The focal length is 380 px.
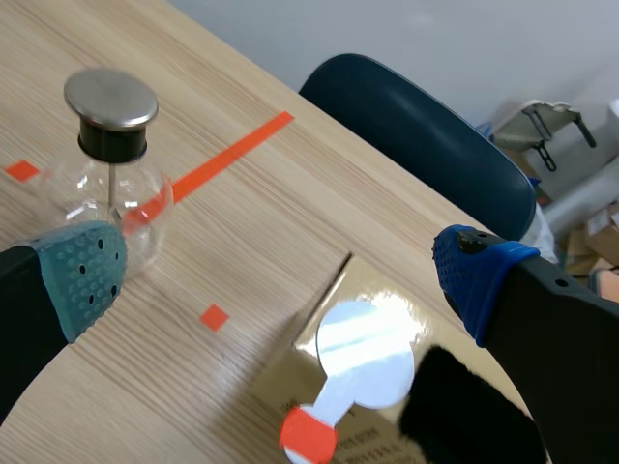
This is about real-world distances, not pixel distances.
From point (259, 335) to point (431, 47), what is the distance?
52.14 inches

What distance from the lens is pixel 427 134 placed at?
61.6cm

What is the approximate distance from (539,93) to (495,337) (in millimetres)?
2178

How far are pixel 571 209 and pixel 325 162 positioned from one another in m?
1.96

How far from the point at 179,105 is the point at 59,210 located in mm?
264

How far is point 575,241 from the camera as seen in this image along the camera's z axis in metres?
1.92

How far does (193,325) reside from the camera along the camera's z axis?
1.027ft

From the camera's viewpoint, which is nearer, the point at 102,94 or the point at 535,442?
the point at 102,94

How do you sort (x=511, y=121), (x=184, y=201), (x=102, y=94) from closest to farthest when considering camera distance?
1. (x=102, y=94)
2. (x=184, y=201)
3. (x=511, y=121)

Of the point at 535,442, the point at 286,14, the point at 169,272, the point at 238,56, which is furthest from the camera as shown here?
the point at 286,14

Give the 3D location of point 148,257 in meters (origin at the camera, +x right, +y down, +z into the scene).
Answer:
(-0.140, 0.024, 0.318)

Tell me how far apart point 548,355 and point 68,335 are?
109 millimetres

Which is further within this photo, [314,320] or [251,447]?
[251,447]

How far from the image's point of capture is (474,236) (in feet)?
0.32

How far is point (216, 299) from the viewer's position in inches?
13.20

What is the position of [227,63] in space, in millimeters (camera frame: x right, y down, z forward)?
(-134, -255, 577)

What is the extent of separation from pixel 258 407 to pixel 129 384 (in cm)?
9.7

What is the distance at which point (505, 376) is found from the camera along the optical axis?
272 millimetres

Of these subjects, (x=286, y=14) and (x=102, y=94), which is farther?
(x=286, y=14)

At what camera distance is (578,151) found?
210.2cm

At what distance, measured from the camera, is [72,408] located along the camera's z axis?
246 millimetres

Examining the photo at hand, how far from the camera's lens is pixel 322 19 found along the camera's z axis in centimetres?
107.6

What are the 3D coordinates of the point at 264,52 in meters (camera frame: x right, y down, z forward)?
(-0.147, -0.512, 1.088)
